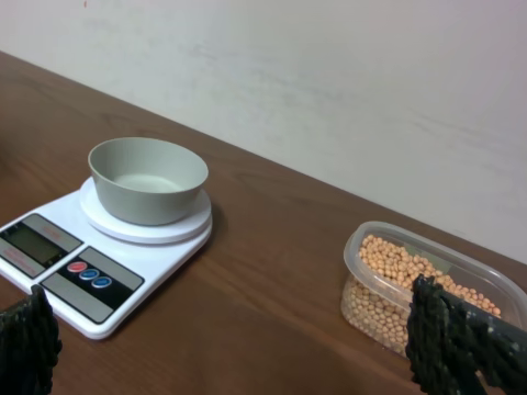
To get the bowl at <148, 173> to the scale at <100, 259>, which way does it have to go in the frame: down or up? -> Down
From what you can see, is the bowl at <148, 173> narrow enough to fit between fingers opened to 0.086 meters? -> No
